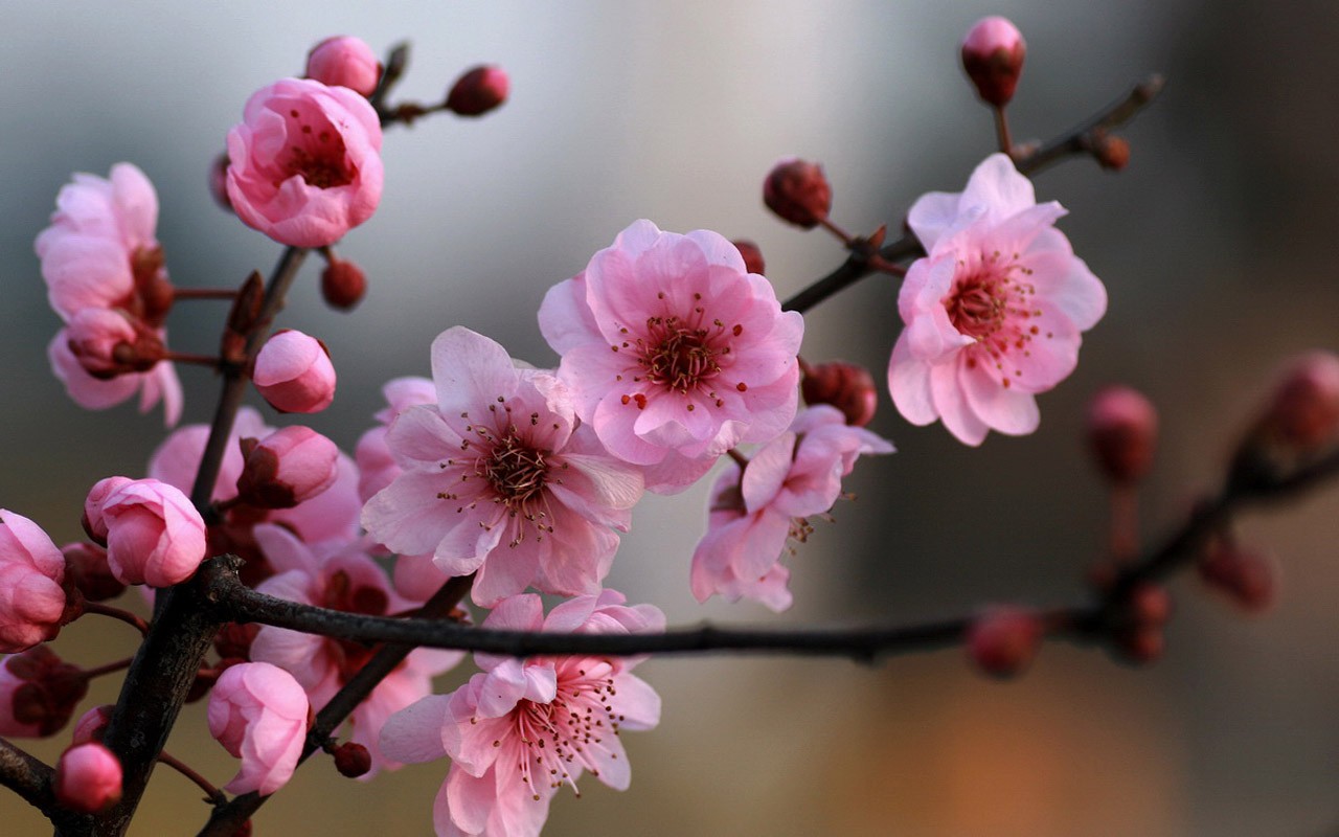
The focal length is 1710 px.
the blossom facing camera at (990, 307) distance from point (607, 702): 59 millimeters
distance from camera to the flower bud at (287, 468): 163 millimeters
viewer distance to the pink flower bud at (305, 162): 176 millimeters
depth at point (432, 466): 164 millimeters
3D dist the flower bud at (287, 468) to the pink flower bud at (305, 162): 34 millimeters
